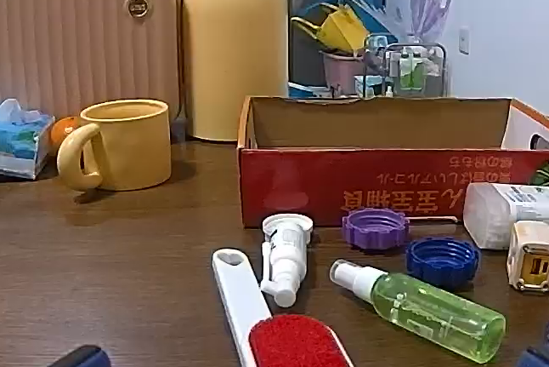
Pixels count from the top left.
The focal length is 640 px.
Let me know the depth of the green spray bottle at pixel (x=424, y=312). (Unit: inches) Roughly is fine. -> 15 in.
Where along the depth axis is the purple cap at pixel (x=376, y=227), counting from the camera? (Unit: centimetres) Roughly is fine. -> 53 cm.
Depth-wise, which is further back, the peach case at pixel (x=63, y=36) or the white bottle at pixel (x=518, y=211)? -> The peach case.
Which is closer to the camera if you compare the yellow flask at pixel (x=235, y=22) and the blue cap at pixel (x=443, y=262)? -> The blue cap.
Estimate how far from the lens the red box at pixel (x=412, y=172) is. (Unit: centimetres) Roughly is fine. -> 54 cm.
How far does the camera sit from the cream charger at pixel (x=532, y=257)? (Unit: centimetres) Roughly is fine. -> 44 cm.
